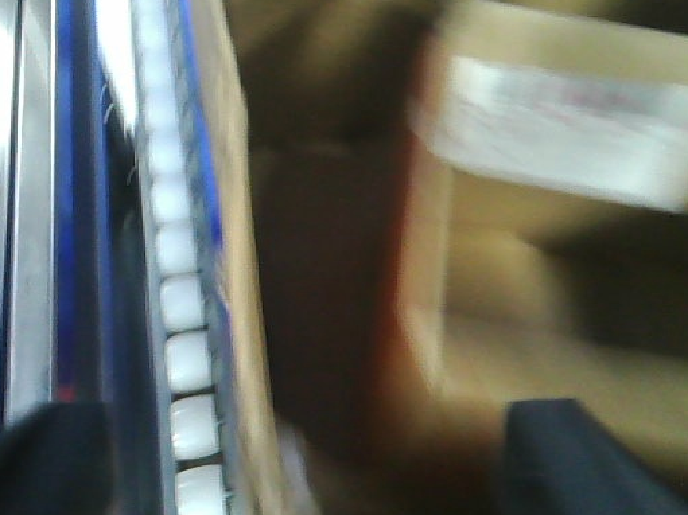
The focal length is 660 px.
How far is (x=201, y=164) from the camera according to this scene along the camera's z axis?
0.40m

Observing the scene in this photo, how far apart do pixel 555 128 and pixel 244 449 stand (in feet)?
0.49

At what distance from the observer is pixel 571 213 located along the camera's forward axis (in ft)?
1.18

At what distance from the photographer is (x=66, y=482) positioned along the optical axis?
89 mm

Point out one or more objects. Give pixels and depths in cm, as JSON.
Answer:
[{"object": "white roller track", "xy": [178, 322], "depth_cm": 34.7}, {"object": "white label", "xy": [560, 121], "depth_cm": 23.0}]

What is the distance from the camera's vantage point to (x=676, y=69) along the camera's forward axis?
222 mm

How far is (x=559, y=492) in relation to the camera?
8.6 centimetres

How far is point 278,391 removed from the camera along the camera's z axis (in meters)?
0.35

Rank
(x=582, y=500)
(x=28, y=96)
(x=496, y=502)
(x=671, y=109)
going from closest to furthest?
(x=582, y=500) → (x=671, y=109) → (x=496, y=502) → (x=28, y=96)

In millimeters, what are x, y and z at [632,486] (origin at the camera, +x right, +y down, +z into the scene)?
(36, 29, 86)

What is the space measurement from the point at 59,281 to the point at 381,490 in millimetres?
199

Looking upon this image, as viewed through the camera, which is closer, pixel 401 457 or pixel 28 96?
pixel 401 457

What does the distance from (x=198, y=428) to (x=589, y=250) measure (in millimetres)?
237

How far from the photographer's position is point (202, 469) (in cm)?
30.2

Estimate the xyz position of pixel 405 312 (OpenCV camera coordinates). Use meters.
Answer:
(0.019, 0.017, 0.209)

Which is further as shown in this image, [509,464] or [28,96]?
[28,96]

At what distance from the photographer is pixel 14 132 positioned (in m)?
0.41

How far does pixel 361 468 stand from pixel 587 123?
183 millimetres
